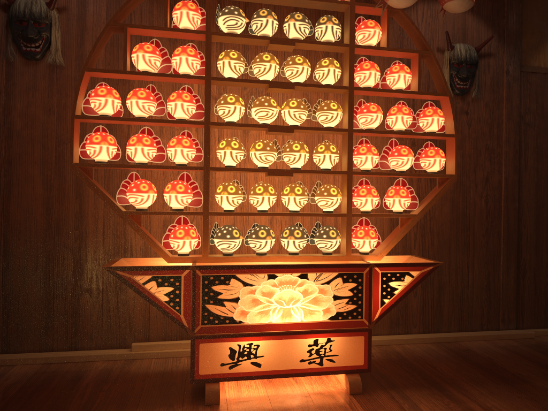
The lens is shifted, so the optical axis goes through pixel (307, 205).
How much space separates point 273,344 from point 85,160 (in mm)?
1553

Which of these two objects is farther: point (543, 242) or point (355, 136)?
point (543, 242)

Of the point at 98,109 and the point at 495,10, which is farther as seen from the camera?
the point at 495,10

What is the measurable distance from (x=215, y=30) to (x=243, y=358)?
76.9 inches

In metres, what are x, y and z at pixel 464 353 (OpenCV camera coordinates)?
(0.98, 0.92, 2.93)

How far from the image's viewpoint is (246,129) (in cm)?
241

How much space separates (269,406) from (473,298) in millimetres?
1810

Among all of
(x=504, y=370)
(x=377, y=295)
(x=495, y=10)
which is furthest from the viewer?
(x=495, y=10)

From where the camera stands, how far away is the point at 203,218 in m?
2.31

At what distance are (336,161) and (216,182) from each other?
2.82 feet

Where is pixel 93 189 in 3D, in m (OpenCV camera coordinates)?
(-0.99, -0.07, 2.20)

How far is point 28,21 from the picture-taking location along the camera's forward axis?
8.67 ft

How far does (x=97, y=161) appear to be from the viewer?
7.31 ft

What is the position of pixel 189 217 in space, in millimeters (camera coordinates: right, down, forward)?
(-720, 74, 2899)

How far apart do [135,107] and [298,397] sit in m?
1.57

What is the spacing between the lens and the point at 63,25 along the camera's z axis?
274 centimetres

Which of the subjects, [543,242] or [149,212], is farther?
[543,242]

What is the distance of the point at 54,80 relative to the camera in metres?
2.73

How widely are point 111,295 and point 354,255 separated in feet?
4.81

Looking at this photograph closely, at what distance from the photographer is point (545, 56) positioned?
342 centimetres

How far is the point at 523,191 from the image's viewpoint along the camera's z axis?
3394mm

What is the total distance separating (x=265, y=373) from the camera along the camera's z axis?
7.38ft

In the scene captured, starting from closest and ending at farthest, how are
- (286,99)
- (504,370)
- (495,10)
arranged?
1. (504,370)
2. (286,99)
3. (495,10)
